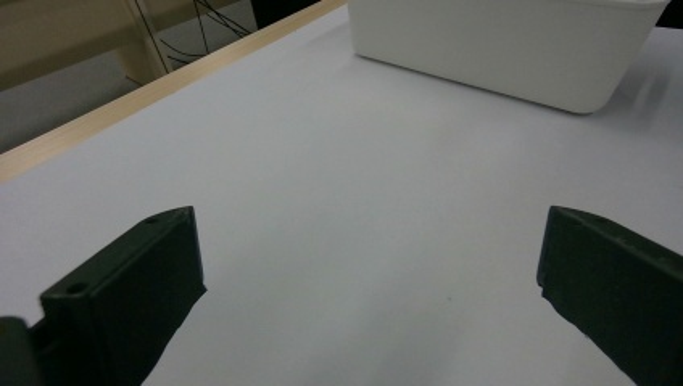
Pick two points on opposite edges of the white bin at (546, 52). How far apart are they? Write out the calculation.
Real size: about 24.9 cm
Edges: (363, 56), (635, 56)
Size in pixels = 635 - 363 = 272 px
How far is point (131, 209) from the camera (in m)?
0.265
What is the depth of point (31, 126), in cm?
163.5
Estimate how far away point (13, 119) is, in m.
1.678
